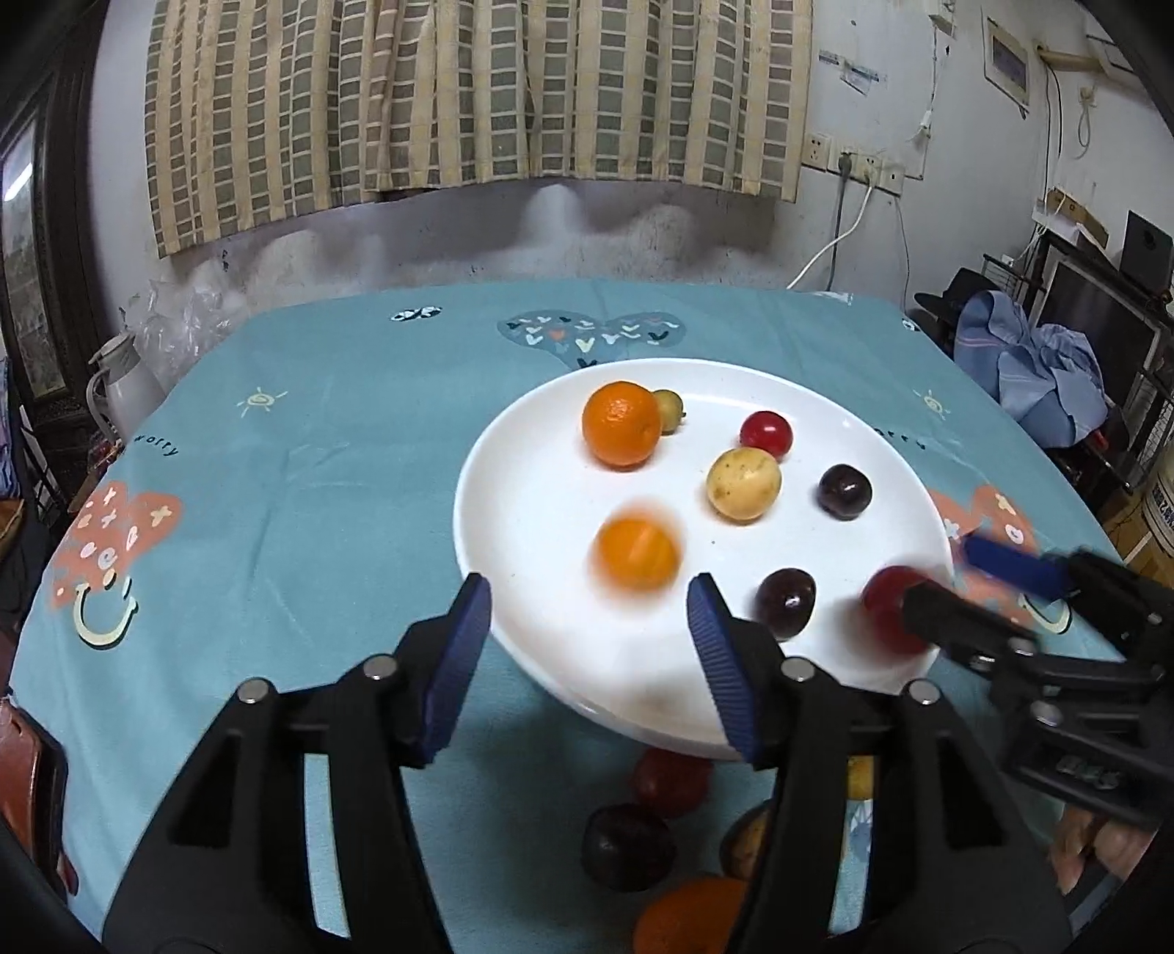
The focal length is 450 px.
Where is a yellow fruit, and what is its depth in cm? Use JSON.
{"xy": [743, 483], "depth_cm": 21.2}
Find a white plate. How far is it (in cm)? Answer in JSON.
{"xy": [529, 514], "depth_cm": 22.5}
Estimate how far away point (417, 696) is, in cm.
7.0
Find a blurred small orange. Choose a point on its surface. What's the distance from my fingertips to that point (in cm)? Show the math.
Where the fingertips would meet: at (585, 583), depth: about 13.1 cm
Blurred small orange: at (637, 555), depth: about 17.6 cm
Forward = object depth - fingertip depth = 17.6 - 13.1 = 4.5 cm
Right of the fingertips: about 2.0 cm
Down from the fingertips: about 0.0 cm
Distance = sqrt(forward^2 + right^2 + down^2) = sqrt(4.5^2 + 2.0^2 + 0.0^2) = 4.9 cm
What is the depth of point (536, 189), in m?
0.797
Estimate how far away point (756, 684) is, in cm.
7.4
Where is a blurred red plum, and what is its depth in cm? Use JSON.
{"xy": [892, 606], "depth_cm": 14.4}
